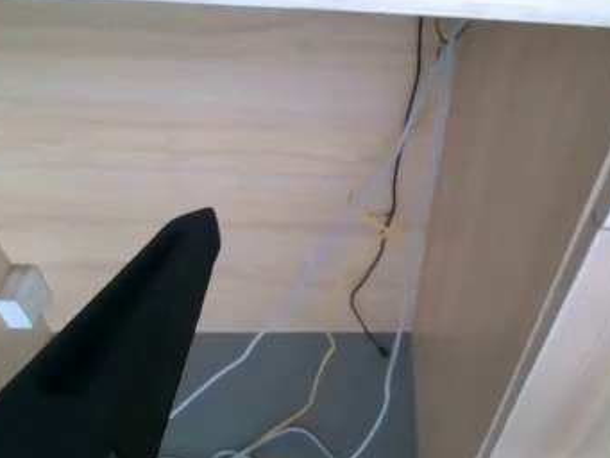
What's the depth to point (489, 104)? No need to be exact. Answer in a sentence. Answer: In camera coordinates, point (489, 104) has a depth of 60 centimetres.
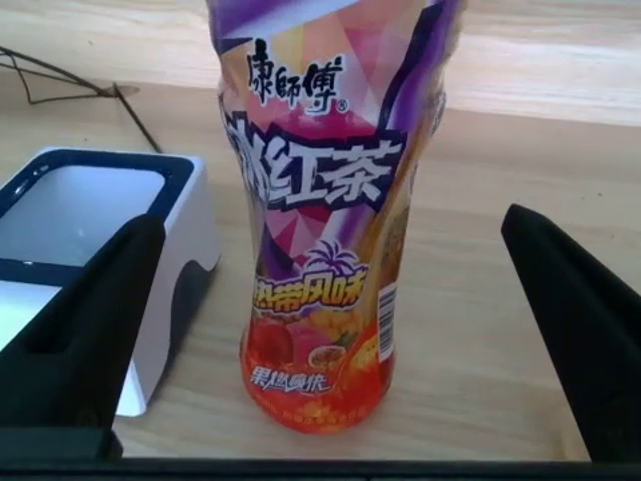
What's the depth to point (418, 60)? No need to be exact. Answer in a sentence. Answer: In camera coordinates, point (418, 60) has a depth of 9 centimetres.
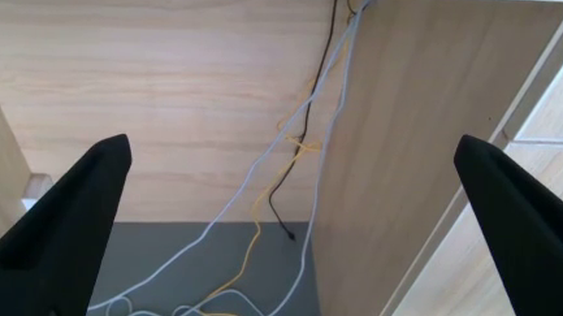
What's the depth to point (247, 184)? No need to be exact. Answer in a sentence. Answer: In camera coordinates, point (247, 184) has a depth of 117 centimetres.
